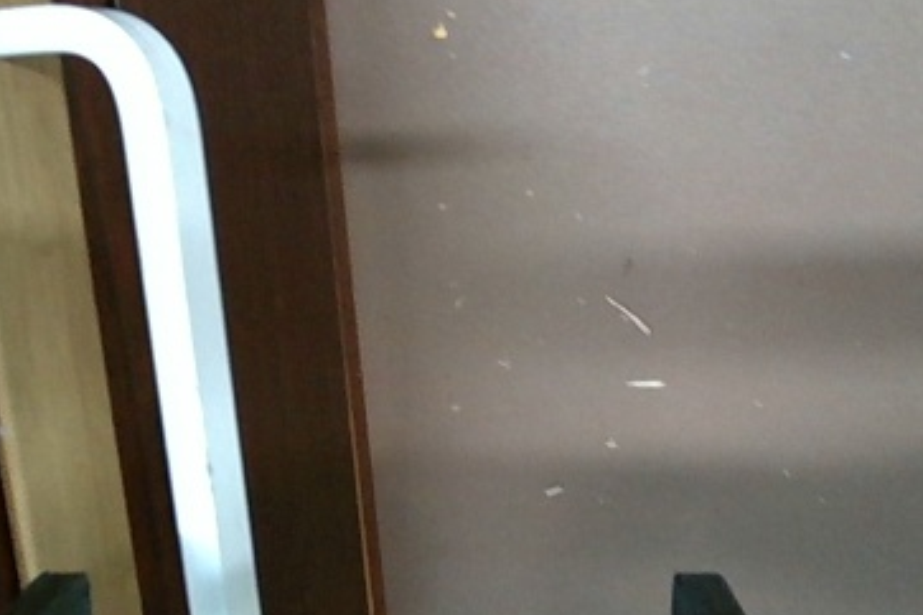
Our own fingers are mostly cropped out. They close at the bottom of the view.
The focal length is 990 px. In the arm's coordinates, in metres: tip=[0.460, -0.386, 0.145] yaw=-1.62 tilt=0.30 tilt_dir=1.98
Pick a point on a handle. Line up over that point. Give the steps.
Handle: pixel (164, 148)
Where the gripper would land: (544, 327)
Error right in the picture ≈ -0.034 m
Error up in the picture ≈ 0.077 m
Picture right, in the arm's axes = (cos(yaw), sin(yaw)) = (cos(-1.62), sin(-1.62)) = (-0.049, -0.999)
Picture up, in the arm's axes = (-sin(yaw), cos(yaw)) = (0.999, -0.049)
Move = error right * picture right + error up * picture up = -0.034 * (-0.049, -0.999) + 0.077 * (0.999, -0.049) = (0.079, 0.030) m
Target = tip + move = (0.460, -0.386) + (0.079, 0.030) = (0.539, -0.356) m
Distance to move = sqrt(0.079^2 + 0.030^2) = 0.085 m
Lined up already (within 0.02 m)? 0.085 >= 0.02, so no
